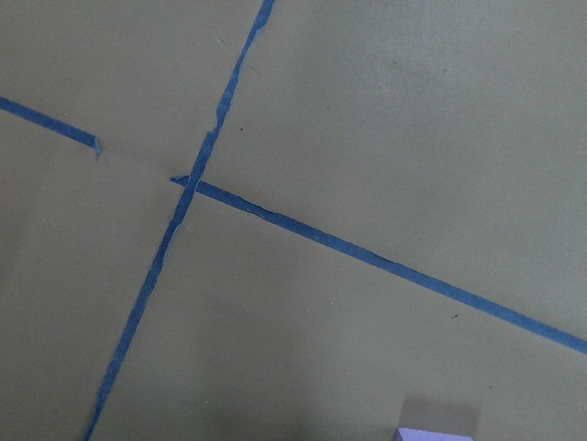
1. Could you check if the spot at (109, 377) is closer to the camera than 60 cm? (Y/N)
Y
